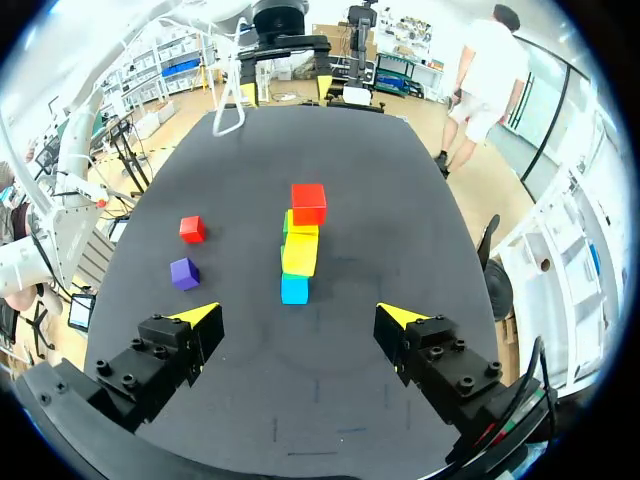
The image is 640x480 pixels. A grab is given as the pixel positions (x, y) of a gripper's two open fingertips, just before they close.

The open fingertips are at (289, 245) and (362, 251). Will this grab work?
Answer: No

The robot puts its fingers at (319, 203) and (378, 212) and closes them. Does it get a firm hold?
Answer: No

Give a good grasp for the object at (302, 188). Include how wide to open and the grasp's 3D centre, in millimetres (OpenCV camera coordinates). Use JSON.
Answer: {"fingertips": [[278, 230], [330, 223]], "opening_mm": 53, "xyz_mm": [-2, -6, 212]}

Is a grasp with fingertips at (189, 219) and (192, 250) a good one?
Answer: Yes

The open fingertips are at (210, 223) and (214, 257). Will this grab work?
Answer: No

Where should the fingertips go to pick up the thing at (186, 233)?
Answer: [[174, 245], [216, 223]]

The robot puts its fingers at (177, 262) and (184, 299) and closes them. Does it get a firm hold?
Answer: Yes

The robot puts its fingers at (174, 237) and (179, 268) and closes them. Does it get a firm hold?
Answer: No

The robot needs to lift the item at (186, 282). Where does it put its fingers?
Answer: [[191, 257], [199, 293]]

